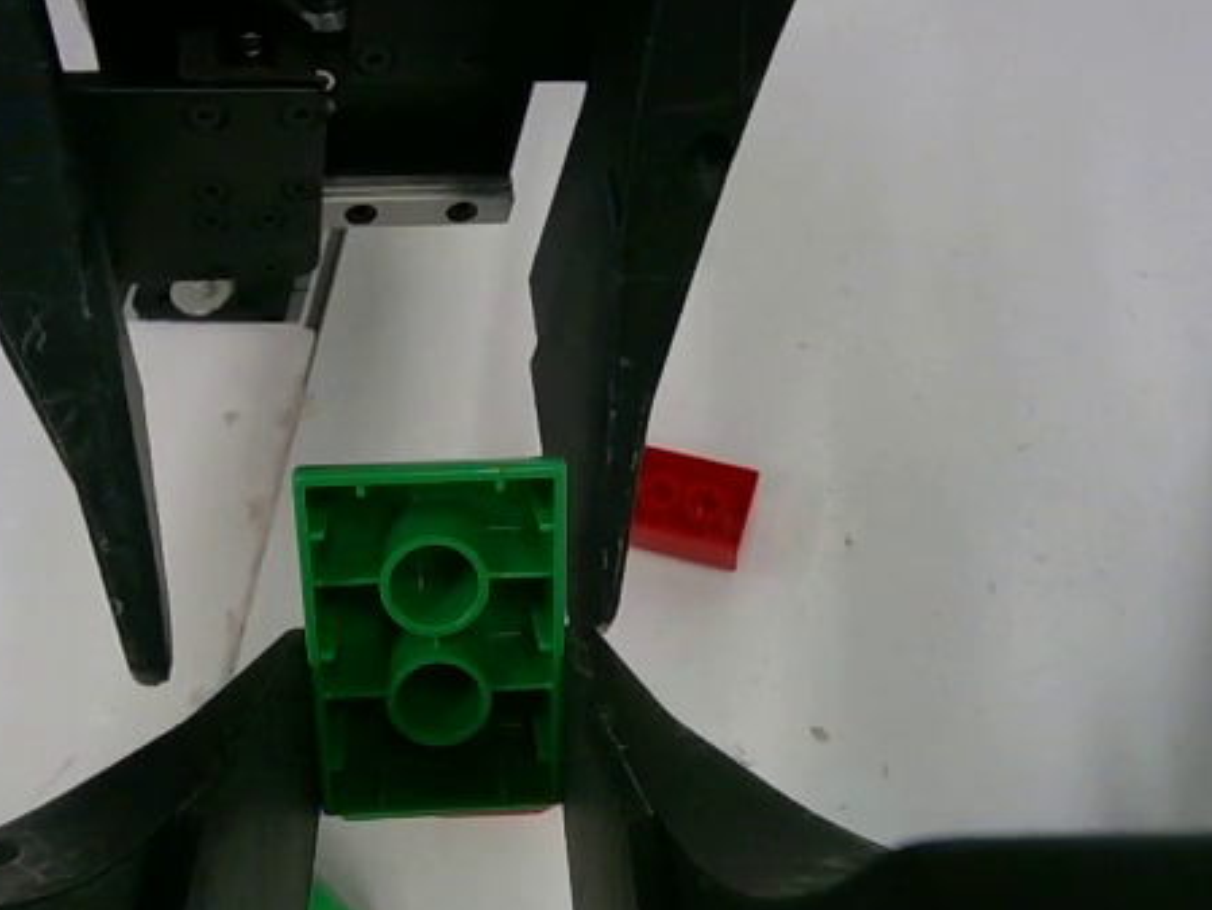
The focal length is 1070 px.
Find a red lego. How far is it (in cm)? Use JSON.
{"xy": [697, 500], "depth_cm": 36.8}
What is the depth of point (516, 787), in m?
0.145
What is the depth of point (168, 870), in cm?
7.5
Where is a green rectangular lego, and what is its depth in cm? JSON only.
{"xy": [433, 563], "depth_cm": 14.0}
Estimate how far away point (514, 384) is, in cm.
42.6
